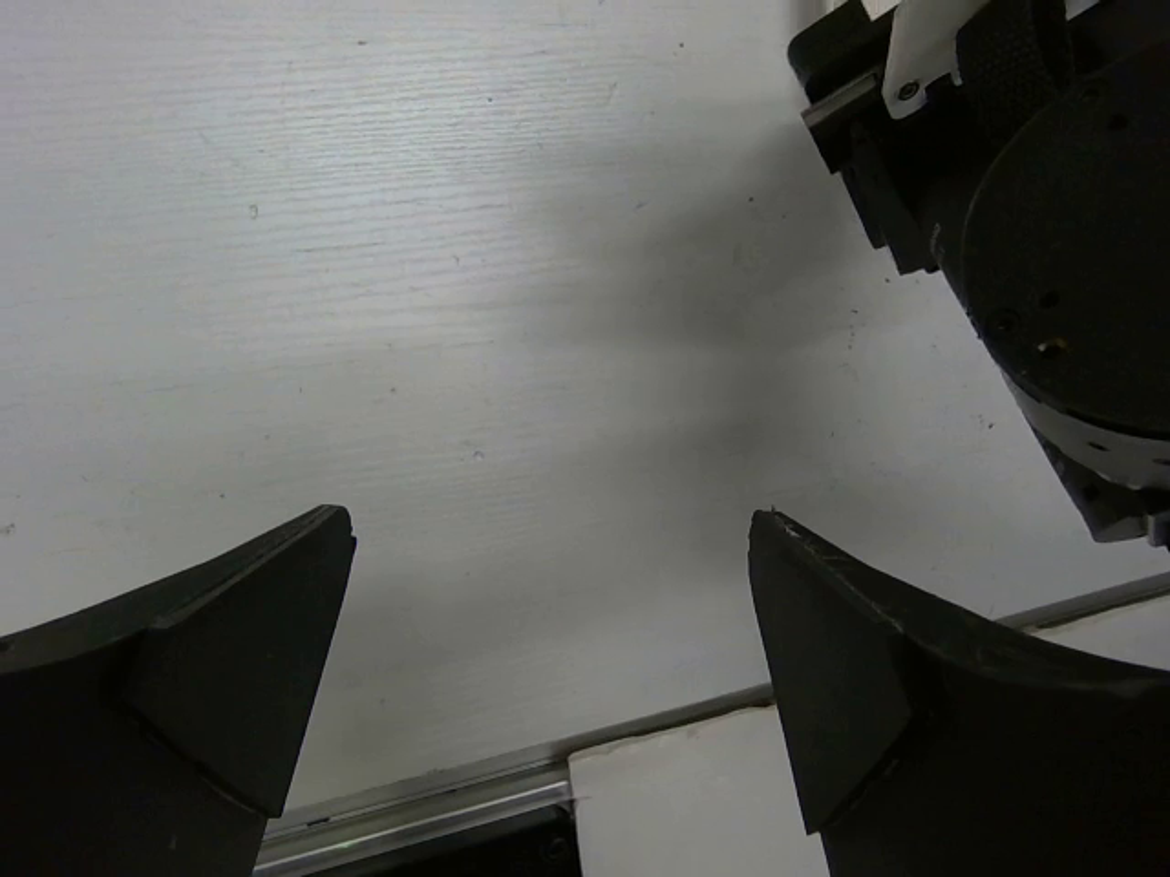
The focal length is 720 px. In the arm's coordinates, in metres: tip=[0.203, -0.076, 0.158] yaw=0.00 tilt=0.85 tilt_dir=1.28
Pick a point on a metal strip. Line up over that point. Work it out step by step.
Metal strip: at (421, 804)
Going straight down, the gripper lands at: (449, 458)
Offset right in the image ≈ -0.014 m
Offset up in the image ≈ -0.151 m
Image right, in the arm's axes = (cos(yaw), sin(yaw)) = (cos(0.00), sin(0.00)) = (1.000, 0.000)
Image up, in the arm's axes = (-sin(yaw), cos(yaw)) = (0.000, 1.000)
Move = offset right × image right + offset up × image up = -0.014 × (1.000, 0.000) + (-0.151) × (0.000, 1.000) = (-0.014, -0.151) m
Target = tip + move = (0.203, -0.076) + (-0.014, -0.151) = (0.189, -0.227) m
Length of the move = √((-0.014)² + (-0.151)²) = 0.152 m
Already lined up (within 0.02 m)? 0.152 ≥ 0.02, so no
